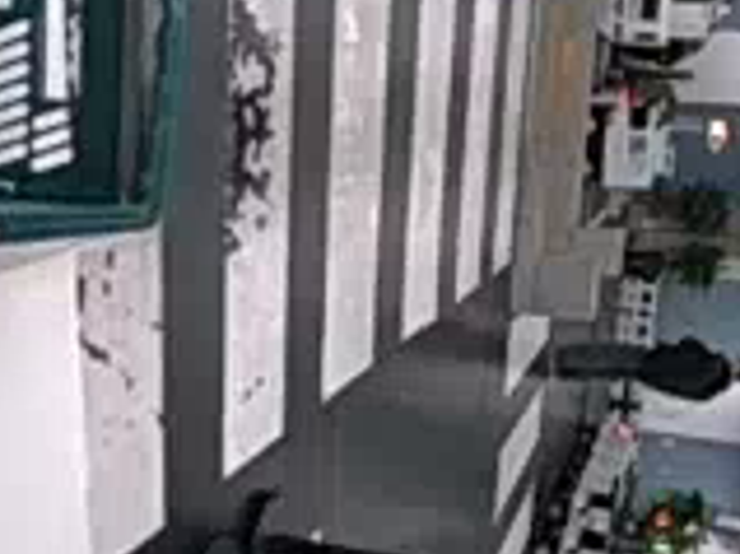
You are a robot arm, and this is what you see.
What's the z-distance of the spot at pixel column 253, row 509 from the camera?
2.934 meters.

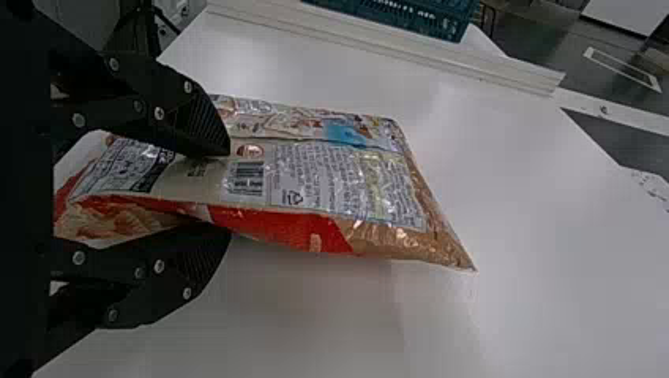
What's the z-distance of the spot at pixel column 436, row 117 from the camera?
0.431 meters.

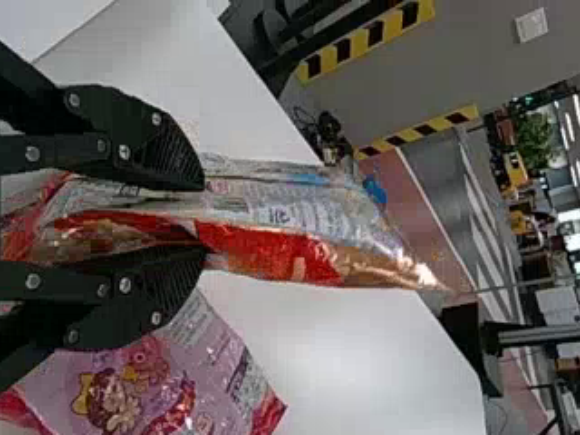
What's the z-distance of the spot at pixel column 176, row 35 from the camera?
0.402 meters.

